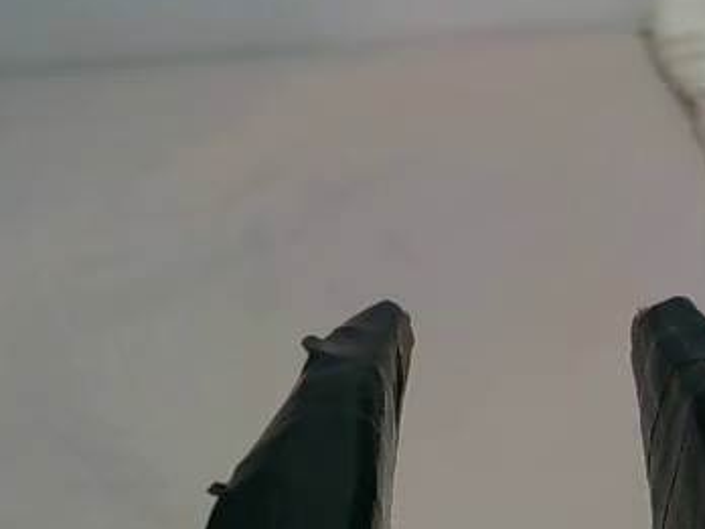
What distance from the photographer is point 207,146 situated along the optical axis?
0.858m

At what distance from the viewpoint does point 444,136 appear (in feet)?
2.608

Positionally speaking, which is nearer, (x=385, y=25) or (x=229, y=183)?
(x=229, y=183)

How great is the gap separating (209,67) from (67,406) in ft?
1.700

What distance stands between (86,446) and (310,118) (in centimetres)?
42.4

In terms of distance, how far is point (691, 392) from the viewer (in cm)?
7.7

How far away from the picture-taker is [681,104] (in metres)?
0.753

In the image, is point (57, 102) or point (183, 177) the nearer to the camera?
point (183, 177)

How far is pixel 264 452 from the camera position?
7.4 centimetres

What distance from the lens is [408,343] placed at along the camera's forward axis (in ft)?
0.321

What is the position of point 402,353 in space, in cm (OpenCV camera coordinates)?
(0.6, 1.0, 9.2)

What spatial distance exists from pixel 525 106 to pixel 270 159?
25.9 centimetres

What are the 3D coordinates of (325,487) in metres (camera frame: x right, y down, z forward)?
(-0.002, 0.018, 0.069)

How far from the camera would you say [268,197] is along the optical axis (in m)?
0.782

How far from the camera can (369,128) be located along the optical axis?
82.7cm

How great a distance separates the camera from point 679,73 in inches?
29.64

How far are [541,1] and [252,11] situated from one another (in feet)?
1.101

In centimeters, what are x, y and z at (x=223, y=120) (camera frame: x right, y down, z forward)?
(-13.5, -15.4, 88.8)

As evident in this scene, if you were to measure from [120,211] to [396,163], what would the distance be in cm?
26.7

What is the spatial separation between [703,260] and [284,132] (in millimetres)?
441
